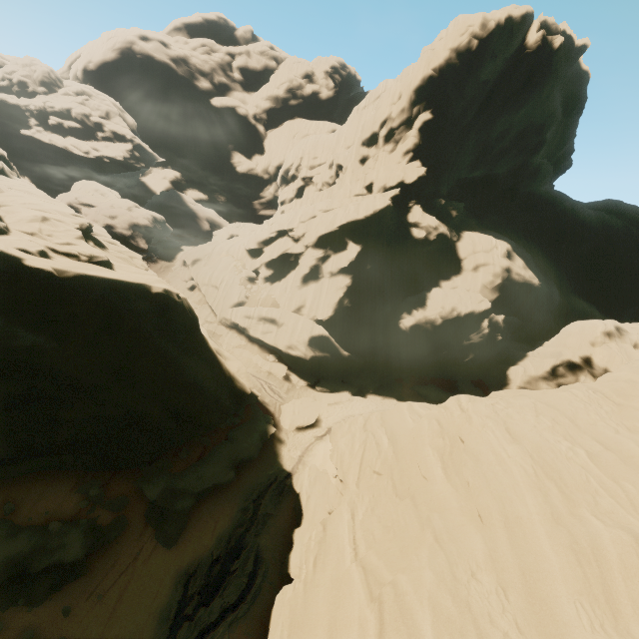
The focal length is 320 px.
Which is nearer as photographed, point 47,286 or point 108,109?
point 47,286

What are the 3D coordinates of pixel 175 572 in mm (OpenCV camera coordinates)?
(-6597, 11573, 14609)

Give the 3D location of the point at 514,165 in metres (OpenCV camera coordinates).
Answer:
(26.16, -20.67, 42.81)

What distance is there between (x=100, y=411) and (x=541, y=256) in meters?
48.0

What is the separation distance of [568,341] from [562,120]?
122 ft

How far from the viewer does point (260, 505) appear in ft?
60.4

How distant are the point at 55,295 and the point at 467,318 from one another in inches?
1261

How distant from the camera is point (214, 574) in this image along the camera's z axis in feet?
49.8

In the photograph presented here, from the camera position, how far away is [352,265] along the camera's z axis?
33.2 meters

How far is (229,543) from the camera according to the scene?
1636 cm

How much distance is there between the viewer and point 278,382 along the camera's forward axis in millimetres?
30812

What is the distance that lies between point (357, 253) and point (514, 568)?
27.7 m

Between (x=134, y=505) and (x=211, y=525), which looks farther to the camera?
(x=211, y=525)

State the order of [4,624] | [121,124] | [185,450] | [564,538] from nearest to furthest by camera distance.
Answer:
[564,538], [4,624], [185,450], [121,124]

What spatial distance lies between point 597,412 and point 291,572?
15492 mm

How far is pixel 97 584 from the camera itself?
43.6 feet

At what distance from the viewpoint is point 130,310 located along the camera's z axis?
15.4 m

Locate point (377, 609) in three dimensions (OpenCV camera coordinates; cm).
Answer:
(148, 737, 812)

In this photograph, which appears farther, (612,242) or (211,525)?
(612,242)

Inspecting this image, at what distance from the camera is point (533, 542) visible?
901cm

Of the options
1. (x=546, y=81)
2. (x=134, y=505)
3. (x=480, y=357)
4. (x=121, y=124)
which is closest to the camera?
(x=134, y=505)

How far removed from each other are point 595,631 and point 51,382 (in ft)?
59.5

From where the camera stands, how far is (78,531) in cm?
1377
